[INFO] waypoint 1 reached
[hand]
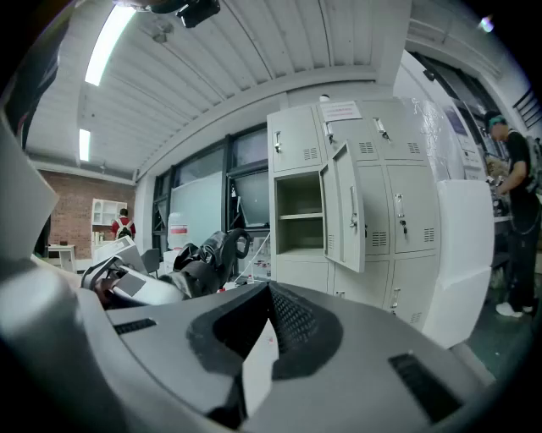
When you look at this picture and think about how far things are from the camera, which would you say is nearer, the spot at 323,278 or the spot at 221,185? the spot at 323,278
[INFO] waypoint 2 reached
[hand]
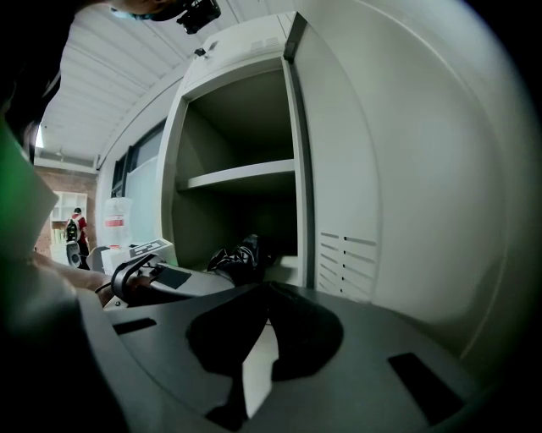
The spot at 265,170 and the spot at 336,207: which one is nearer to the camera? the spot at 336,207
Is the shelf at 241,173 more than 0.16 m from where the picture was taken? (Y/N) Y
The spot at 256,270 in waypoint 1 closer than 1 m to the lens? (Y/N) N
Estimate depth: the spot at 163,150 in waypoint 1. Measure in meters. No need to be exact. 2.1 m
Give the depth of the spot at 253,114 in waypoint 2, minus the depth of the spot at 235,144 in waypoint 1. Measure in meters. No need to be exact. -1.5 m
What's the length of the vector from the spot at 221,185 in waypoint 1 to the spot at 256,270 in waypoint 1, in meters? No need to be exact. 1.3 m
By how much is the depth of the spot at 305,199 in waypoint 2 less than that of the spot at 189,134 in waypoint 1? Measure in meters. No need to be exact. 1.6 m
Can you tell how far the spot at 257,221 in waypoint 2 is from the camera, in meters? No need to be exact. 0.6 m
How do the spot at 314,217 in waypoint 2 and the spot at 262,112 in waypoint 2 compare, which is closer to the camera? the spot at 314,217 in waypoint 2
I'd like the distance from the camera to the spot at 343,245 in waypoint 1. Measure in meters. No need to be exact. 0.4 m
